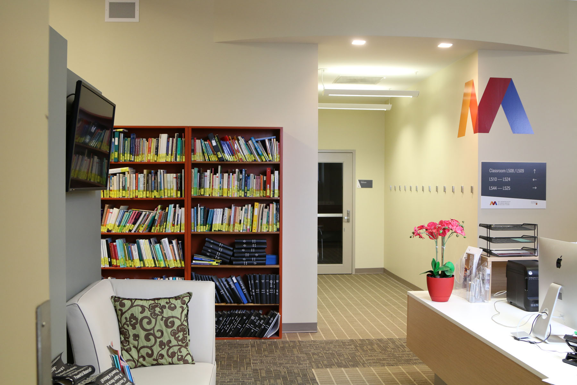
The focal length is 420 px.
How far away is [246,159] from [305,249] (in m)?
1.25

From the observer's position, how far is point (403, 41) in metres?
4.76

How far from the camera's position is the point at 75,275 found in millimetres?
2592

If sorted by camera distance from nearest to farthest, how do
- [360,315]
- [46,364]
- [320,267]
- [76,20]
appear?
1. [46,364]
2. [76,20]
3. [360,315]
4. [320,267]

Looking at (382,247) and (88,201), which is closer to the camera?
(88,201)

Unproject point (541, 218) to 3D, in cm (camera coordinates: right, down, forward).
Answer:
(300, 30, 498)

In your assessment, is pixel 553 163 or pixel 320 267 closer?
pixel 553 163

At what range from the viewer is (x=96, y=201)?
298 centimetres

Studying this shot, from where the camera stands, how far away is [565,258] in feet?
7.29

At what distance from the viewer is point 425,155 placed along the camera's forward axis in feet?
21.2

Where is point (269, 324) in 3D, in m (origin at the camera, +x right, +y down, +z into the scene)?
(-0.21, 1.42, 4.55)

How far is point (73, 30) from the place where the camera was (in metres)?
4.67

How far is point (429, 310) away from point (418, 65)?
395 cm

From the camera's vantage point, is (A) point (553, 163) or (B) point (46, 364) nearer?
(B) point (46, 364)

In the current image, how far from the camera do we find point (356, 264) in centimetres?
848

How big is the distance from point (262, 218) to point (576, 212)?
12.3 ft

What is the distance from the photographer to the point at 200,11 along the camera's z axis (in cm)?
474

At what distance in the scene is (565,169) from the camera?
197 inches

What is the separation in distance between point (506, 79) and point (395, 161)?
306 cm

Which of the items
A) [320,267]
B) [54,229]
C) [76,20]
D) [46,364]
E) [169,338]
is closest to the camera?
[46,364]

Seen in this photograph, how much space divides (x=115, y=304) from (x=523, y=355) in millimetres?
2351

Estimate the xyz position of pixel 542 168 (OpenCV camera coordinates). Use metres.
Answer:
(3.00, -0.28, 4.97)

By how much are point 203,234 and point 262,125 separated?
4.55ft
